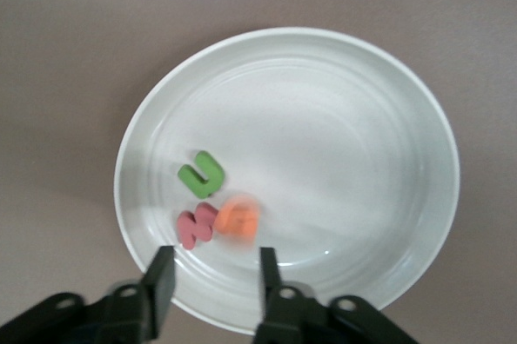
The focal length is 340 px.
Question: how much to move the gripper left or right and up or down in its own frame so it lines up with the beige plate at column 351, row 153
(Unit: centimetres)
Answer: Move 7.9 centimetres right and 4.9 centimetres up.

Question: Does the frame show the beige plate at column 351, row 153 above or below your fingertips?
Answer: In the frame, the beige plate at column 351, row 153 is above the fingertips.

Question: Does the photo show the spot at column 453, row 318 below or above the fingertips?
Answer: In the photo, the spot at column 453, row 318 is below the fingertips.

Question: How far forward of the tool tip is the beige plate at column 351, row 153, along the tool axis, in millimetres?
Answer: 48 millimetres from the fingertips.

